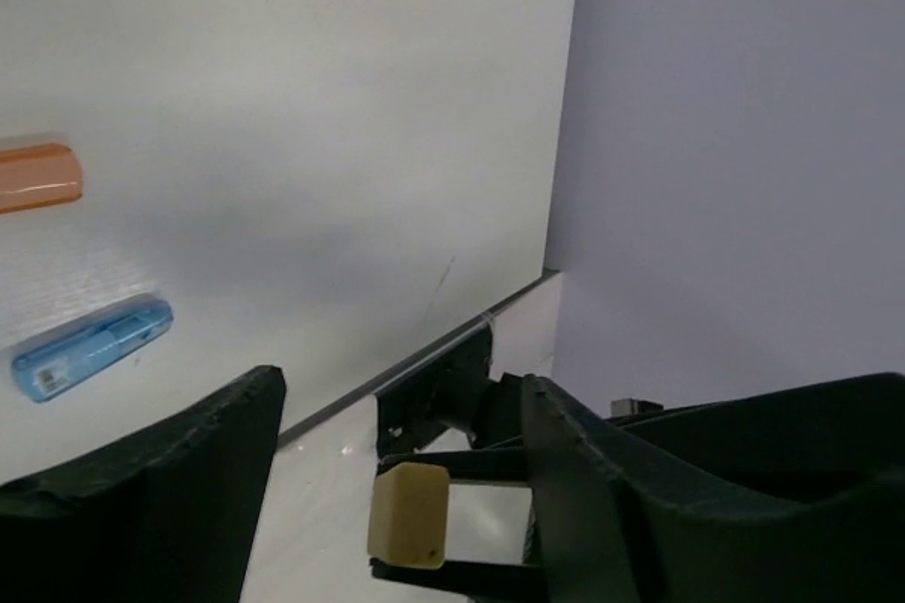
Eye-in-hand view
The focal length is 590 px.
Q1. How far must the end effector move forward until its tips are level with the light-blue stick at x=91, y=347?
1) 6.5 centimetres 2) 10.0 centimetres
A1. 2

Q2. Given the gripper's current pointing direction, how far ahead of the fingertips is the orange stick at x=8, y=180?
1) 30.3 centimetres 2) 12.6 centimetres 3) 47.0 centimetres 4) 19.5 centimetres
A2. 2

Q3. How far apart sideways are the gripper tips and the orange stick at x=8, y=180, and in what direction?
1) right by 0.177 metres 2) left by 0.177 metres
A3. 2

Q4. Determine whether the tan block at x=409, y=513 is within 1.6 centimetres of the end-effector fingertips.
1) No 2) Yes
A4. 1

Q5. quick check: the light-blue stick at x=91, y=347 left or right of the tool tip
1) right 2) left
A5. 2

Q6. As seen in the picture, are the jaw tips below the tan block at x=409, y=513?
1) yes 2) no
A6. 2

